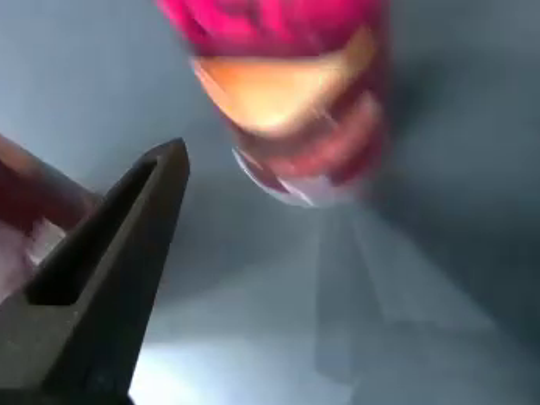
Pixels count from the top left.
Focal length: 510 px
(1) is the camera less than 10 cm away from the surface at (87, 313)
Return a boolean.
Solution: True
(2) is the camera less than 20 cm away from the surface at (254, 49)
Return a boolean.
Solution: True
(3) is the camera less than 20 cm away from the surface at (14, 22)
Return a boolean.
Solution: False
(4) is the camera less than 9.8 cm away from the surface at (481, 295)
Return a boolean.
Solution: False
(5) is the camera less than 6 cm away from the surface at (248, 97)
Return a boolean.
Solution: False
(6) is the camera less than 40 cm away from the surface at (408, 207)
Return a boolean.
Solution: True
